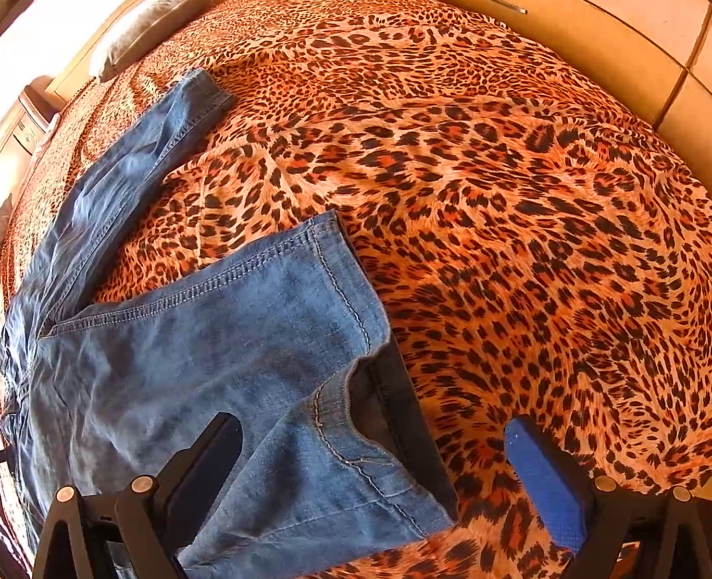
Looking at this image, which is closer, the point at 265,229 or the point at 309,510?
the point at 309,510

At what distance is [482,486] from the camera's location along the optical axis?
133 mm

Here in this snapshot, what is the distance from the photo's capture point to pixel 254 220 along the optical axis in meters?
0.219

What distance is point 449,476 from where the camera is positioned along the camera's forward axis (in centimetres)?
13.8

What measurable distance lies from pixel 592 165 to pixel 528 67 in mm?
139

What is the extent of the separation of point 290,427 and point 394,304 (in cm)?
8.5

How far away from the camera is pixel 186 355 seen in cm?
18.9

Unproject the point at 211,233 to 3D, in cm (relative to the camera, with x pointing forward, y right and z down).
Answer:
(22.6, -11.0, -4.4)

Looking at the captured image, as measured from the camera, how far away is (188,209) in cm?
24.4

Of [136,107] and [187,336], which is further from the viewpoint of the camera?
[136,107]

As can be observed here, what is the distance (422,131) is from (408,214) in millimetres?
73

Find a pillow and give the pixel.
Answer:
(155, 23)

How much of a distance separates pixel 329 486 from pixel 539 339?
0.129 metres

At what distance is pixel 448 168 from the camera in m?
0.200

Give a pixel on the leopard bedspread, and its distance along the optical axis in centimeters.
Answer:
(545, 252), 16.4 centimeters

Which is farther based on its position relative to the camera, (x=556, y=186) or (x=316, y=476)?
(x=556, y=186)

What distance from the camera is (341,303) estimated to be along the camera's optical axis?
0.551 ft

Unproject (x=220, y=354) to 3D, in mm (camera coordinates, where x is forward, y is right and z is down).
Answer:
(183, -84, 38)

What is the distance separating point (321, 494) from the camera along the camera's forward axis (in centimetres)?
12.0
